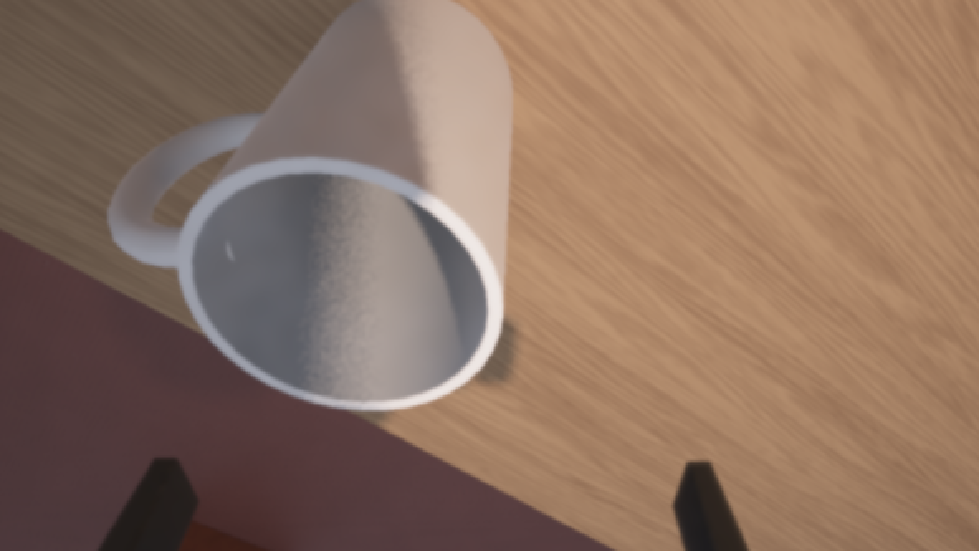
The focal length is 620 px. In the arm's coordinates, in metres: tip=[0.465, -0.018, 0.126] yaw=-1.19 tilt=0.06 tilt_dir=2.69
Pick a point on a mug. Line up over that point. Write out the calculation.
Mug: at (346, 247)
Spot straight below the gripper: (480, 120)
Error right in the picture ≈ -0.040 m
Error up in the picture ≈ -0.021 m
Picture right, in the arm's axes = (cos(yaw), sin(yaw)) = (cos(-1.19), sin(-1.19)) = (0.372, -0.928)
Picture up, in the arm's axes = (-sin(yaw), cos(yaw)) = (0.928, 0.372)
Move = error right · picture right + error up · picture up = -0.040 · (0.372, -0.928) + (-0.021) · (0.928, 0.372) = (-0.034, 0.029) m
Goal = tip + move = (0.465, -0.018) + (-0.034, 0.029) = (0.431, 0.011) m
Distance to move = √((-0.034)² + 0.029²) = 0.045 m
Lined up to begin with (within 0.02 m)? 0.045 ≥ 0.02, so no
